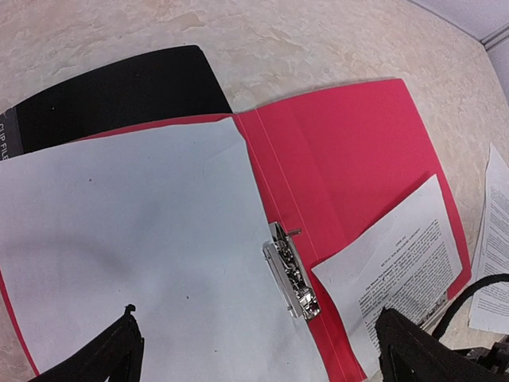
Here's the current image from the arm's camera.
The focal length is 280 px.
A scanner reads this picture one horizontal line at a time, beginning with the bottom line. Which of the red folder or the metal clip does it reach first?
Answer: the metal clip
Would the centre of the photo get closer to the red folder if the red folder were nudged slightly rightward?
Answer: no
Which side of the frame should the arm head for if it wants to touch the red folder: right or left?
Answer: right
